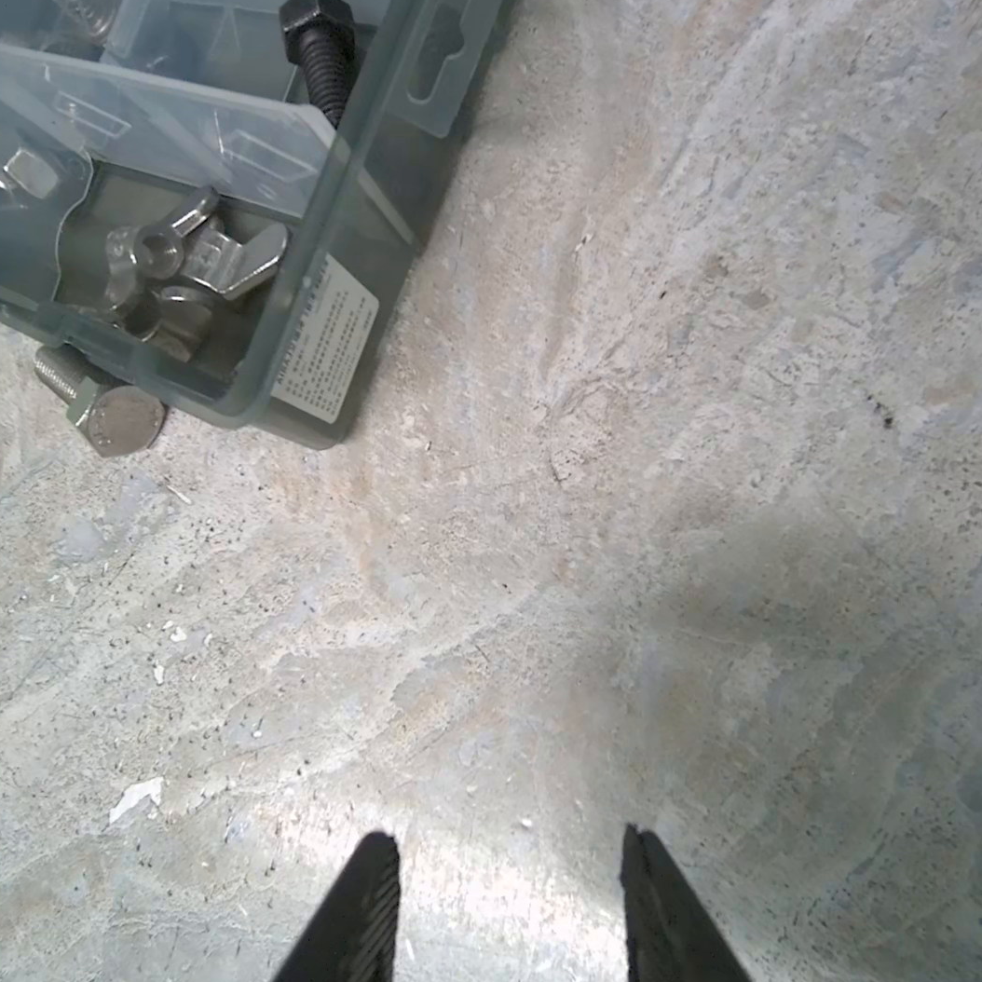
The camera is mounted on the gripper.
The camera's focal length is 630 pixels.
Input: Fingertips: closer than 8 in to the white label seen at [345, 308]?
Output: Yes
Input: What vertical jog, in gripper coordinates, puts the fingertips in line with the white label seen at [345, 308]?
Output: 5.8 cm up
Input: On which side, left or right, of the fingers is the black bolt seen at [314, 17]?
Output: Left
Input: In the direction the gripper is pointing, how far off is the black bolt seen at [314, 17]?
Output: 16.8 cm
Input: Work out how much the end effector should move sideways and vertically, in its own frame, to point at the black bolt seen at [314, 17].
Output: 5.3 cm left, 12.6 cm up
